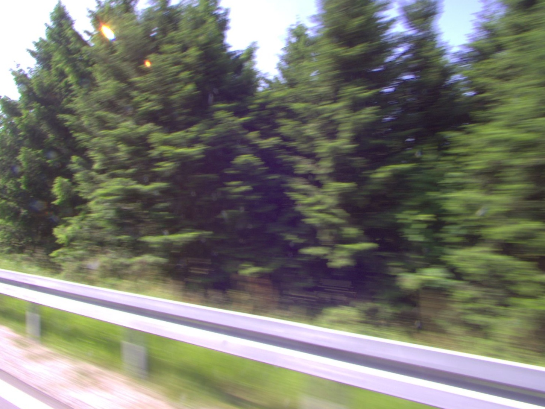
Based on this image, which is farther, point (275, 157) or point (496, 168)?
point (275, 157)

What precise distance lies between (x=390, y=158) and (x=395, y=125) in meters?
1.08

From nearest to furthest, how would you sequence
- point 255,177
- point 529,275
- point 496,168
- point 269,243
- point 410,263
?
point 529,275 < point 496,168 < point 410,263 < point 255,177 < point 269,243

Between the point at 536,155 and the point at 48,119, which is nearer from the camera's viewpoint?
the point at 536,155

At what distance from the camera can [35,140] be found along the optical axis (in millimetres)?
18089

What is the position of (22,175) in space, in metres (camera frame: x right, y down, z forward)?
(-12.50, -1.38, 18.74)

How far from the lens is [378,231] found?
10830 mm

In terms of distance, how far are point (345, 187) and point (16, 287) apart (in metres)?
6.95

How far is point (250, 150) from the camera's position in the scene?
1115cm

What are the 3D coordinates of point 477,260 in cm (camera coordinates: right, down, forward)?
(387, 101, 690)

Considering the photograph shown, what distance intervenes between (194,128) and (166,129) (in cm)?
82

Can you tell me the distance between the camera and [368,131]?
10339mm

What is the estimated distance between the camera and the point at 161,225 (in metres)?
10.2

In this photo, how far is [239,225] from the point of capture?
10575 mm

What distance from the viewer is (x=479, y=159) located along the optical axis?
7623mm

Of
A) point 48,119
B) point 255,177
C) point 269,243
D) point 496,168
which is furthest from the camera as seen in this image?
point 48,119

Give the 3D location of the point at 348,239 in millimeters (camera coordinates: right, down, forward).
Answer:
(1814, 809, 8804)

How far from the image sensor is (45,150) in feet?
57.3

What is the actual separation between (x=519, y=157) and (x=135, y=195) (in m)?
9.21

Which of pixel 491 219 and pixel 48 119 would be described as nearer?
pixel 491 219

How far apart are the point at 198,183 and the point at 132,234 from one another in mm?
2644

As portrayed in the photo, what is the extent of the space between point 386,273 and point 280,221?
10.4 feet

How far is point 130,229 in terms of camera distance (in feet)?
39.5
